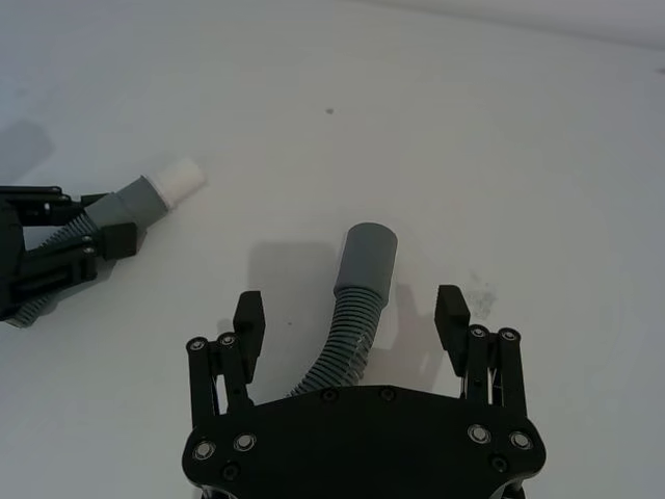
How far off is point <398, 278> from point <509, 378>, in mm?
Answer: around 87 mm
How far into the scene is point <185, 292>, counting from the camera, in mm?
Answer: around 211 mm
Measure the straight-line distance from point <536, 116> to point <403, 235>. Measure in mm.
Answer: around 128 mm
